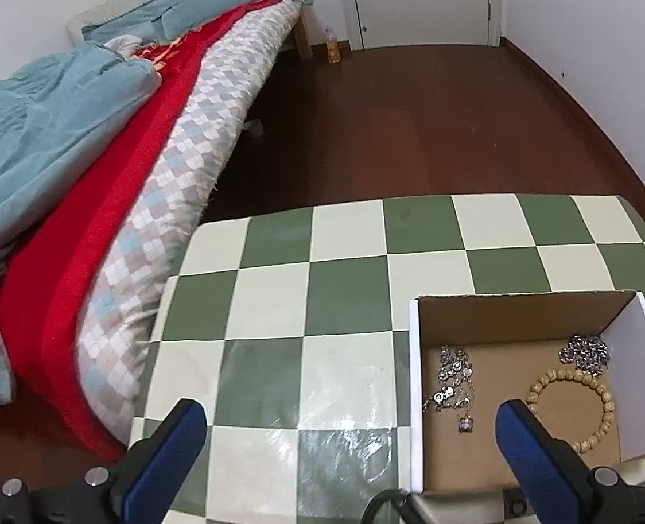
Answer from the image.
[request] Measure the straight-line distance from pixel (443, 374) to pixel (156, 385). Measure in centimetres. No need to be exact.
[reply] 26 centimetres
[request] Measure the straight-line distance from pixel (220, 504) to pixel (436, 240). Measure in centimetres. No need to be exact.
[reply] 31 centimetres
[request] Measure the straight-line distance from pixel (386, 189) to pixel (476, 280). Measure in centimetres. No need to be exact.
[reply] 80 centimetres
